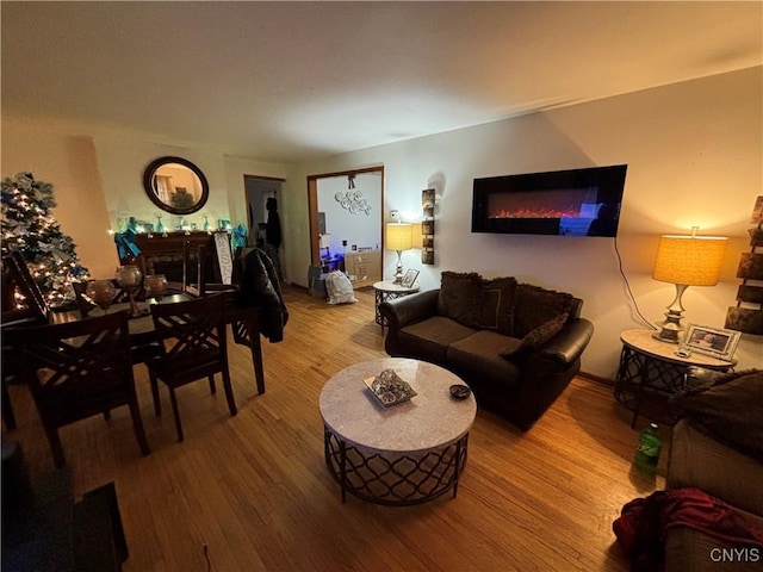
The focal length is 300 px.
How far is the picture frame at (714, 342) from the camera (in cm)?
195.4
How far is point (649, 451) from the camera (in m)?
1.767
